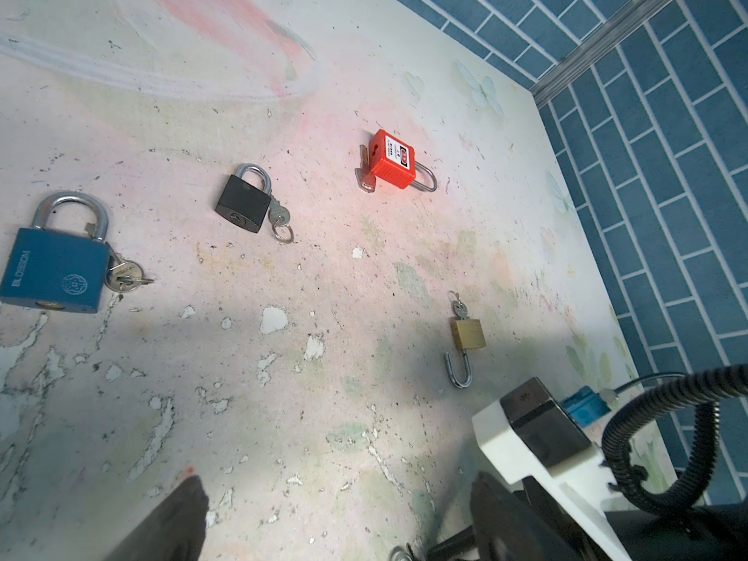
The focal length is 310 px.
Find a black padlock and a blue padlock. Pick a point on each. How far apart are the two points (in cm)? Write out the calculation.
Black padlock: at (242, 205), depth ≈ 22.1 cm
Blue padlock: at (55, 271), depth ≈ 15.5 cm
Offset across the image ≈ 8.8 cm
Depth offset = 22.1 - 15.5 = 6.6 cm
Distance = sqrt(offset across the image^2 + depth offset^2) = sqrt(8.8^2 + 6.6^2) = 11.0 cm
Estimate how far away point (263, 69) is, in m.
0.287
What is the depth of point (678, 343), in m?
0.526
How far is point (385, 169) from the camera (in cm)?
31.5
